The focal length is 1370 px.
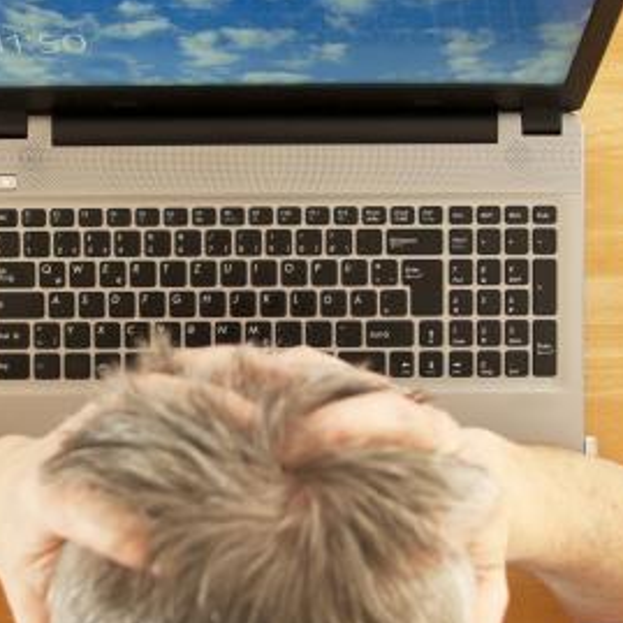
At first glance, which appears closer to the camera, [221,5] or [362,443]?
[362,443]

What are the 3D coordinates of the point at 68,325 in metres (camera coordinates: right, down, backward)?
(-0.17, 0.01, -0.94)

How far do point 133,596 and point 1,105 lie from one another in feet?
1.51

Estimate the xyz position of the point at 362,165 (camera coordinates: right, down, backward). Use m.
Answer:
(0.03, -0.10, -0.94)

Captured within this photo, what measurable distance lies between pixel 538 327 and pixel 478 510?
35cm

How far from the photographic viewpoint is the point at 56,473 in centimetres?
60

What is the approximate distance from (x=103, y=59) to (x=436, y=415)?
327 mm

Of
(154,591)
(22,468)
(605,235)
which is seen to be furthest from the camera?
(605,235)

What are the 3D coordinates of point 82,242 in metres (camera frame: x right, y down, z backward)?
(-0.16, -0.05, -0.94)

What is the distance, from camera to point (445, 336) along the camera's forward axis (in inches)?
37.1

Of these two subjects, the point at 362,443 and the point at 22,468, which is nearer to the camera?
the point at 362,443

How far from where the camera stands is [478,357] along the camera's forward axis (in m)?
0.94

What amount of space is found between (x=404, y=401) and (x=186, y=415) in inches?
4.8

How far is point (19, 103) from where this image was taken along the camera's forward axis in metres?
0.92

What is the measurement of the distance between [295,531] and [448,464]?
0.08m

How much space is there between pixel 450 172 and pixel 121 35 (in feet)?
0.80

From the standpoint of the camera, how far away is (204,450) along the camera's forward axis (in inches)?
22.9

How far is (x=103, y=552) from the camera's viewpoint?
0.58m

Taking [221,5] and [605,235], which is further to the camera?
[605,235]

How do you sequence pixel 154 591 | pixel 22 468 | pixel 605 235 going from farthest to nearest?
pixel 605 235 → pixel 22 468 → pixel 154 591

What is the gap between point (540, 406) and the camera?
0.95 m

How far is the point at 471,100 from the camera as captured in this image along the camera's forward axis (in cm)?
93

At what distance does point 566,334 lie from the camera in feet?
3.11
